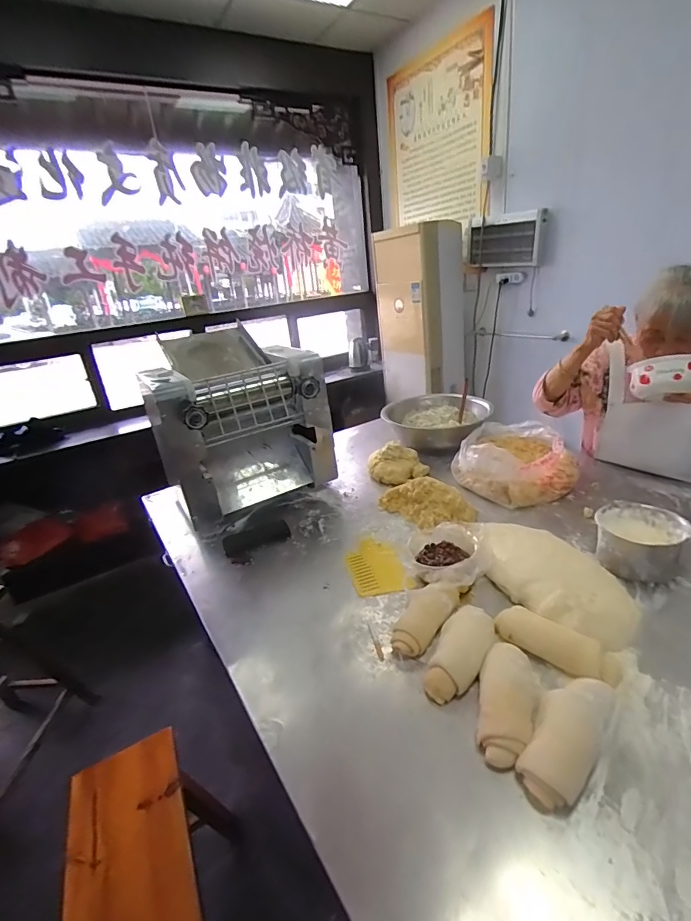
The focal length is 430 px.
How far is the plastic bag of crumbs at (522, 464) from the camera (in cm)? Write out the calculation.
Opposite edges: (451, 464), (578, 464)
Actual span ≈ 37.1 cm
Span in the image = 578 - 451 = 127 px
Depth = focal length · actual span / span in the image = 430 · 37.1 / 127 = 125.6 cm
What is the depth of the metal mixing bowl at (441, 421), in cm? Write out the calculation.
Opposite edges: (380, 412), (492, 412)
Actual span ≈ 40.9 cm
Span in the image = 492 - 380 = 112 px
Depth = focal length · actual span / span in the image = 430 · 40.9 / 112 = 157.0 cm
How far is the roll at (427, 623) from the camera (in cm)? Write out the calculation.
Opposite edges: (447, 583), (395, 655)
Actual span ≈ 15.8 cm
Span in the image = √((447 - 395)² + (655 - 583)²) = 89 px
Depth = focal length · actual span / span in the image = 430 · 15.8 / 89 = 76.3 cm
